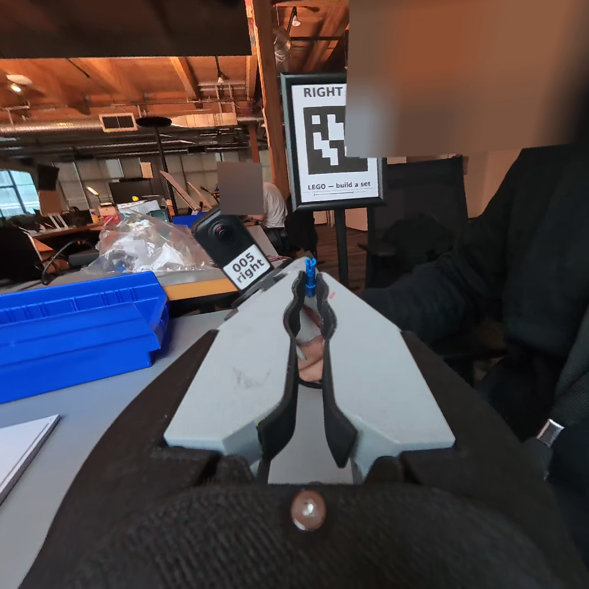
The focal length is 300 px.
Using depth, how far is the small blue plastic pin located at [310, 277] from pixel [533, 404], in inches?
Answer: about 8.6 inches
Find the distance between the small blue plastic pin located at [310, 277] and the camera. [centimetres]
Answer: about 13.6 centimetres
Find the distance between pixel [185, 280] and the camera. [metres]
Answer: about 0.621 metres
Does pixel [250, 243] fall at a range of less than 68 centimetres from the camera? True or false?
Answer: true
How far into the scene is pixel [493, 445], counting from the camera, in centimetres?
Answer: about 6.0 centimetres
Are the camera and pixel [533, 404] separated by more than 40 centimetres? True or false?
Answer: false
